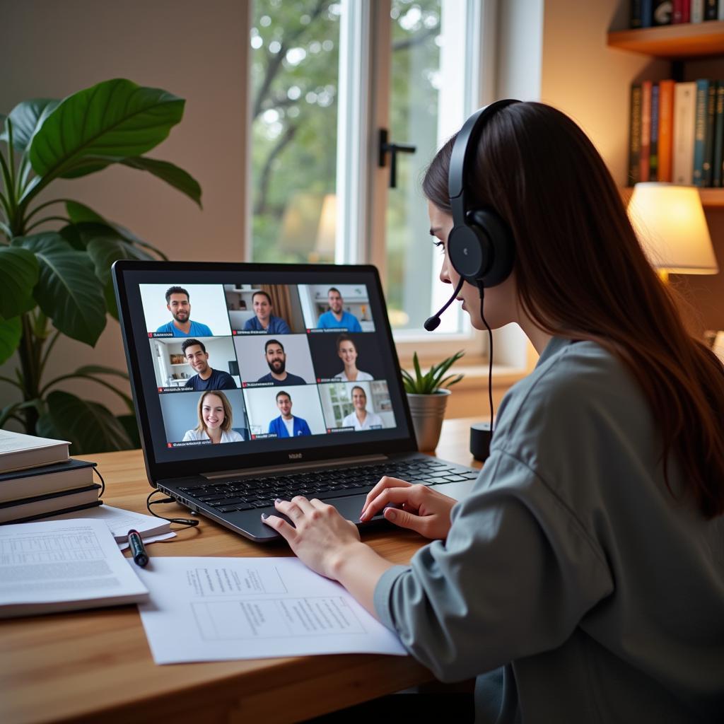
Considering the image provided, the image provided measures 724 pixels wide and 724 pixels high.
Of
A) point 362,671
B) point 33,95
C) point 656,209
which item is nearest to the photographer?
point 362,671

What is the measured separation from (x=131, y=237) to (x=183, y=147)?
17.9 inches

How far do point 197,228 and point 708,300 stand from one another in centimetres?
190

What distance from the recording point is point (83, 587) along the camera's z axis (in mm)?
710

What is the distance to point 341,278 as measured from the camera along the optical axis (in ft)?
4.23

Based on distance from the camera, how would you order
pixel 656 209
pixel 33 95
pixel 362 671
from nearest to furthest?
pixel 362 671 < pixel 33 95 < pixel 656 209

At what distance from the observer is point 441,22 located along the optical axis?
271cm

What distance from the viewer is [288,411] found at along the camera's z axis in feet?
3.84

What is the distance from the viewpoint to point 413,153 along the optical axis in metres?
2.64

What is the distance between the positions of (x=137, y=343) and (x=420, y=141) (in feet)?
6.02

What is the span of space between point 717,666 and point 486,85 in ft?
7.79

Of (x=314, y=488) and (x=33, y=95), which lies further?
(x=33, y=95)

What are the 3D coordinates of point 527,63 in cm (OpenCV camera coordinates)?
(54, -97, 268)

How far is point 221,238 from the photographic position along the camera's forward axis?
6.81 feet

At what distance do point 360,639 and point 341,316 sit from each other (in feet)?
2.18

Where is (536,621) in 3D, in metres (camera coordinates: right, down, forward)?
(0.14, 0.20, 0.64)

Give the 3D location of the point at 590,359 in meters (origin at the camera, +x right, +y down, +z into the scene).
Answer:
(0.19, 0.00, 0.69)

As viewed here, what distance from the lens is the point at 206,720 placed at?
1.93 ft

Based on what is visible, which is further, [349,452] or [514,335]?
[514,335]

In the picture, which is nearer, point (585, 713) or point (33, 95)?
point (585, 713)

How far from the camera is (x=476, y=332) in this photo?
2875 mm

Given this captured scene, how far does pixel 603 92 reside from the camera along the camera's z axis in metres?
2.80

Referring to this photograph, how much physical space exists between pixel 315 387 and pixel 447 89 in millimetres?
1854
